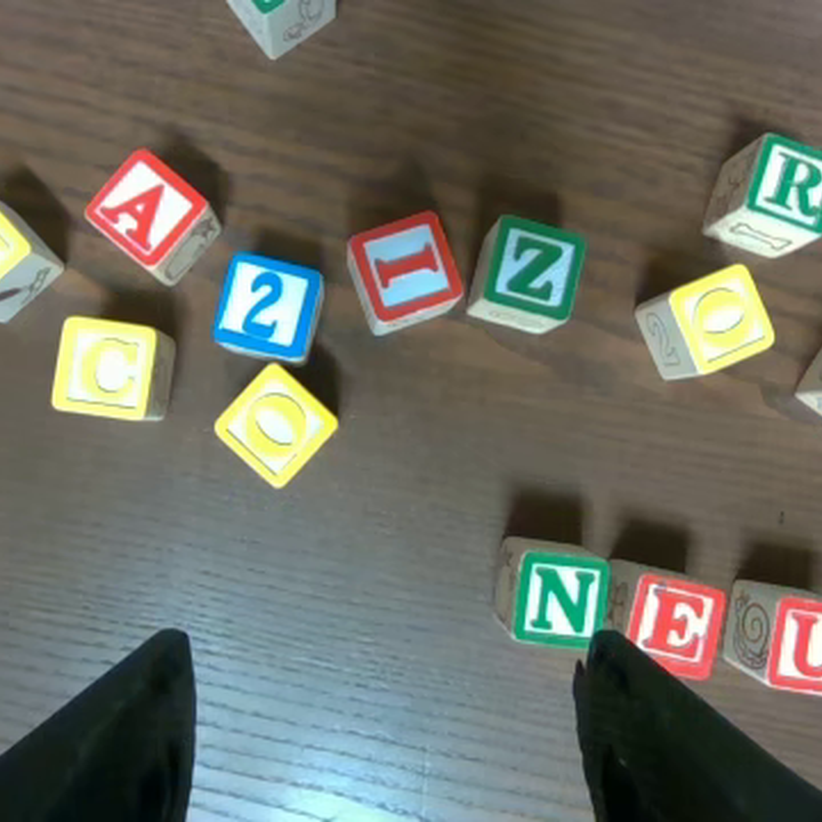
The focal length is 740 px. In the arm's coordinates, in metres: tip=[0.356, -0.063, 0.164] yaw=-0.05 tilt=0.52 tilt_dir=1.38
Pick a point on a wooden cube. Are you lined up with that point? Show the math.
Wooden cube: pixel (772, 204)
Going straight down, the gripper lands at: (338, 531)
Offset right in the picture ≈ 0.145 m
Offset up in the picture ≈ 0.113 m
Picture right, in the arm's axes = (cos(yaw), sin(yaw)) = (cos(-0.05), sin(-0.05)) = (0.999, -0.050)
Picture up, in the arm's axes = (-sin(yaw), cos(yaw)) = (0.050, 0.999)
Move = offset right * picture right + offset up * picture up = 0.145 * (0.999, -0.050) + 0.113 * (0.050, 0.999) = (0.151, 0.106) m
Target = tip + move = (0.356, -0.063) + (0.151, 0.106) = (0.507, 0.043) m
Length of the move = sqrt(0.151^2 + 0.106^2) = 0.184 m
Lined up (within 0.02 m)? 0.184 >= 0.02, so no
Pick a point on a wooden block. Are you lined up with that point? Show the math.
Wooden block: pixel (149, 208)
Going straight down, the gripper lands at: (338, 531)
Offset right in the picture ≈ -0.062 m
Offset up in the picture ≈ 0.105 m
Picture right, in the arm's axes = (cos(yaw), sin(yaw)) = (cos(-0.05), sin(-0.05)) = (0.999, -0.050)
Picture up, in the arm's axes = (-sin(yaw), cos(yaw)) = (0.050, 0.999)
Move = offset right * picture right + offset up * picture up = -0.062 * (0.999, -0.050) + 0.105 * (0.050, 0.999) = (-0.057, 0.108) m
Target = tip + move = (0.356, -0.063) + (-0.057, 0.108) = (0.299, 0.045) m
Length of the move = sqrt((-0.057)^2 + 0.108^2) = 0.122 m
Lined up (within 0.02 m)? 0.122 >= 0.02, so no
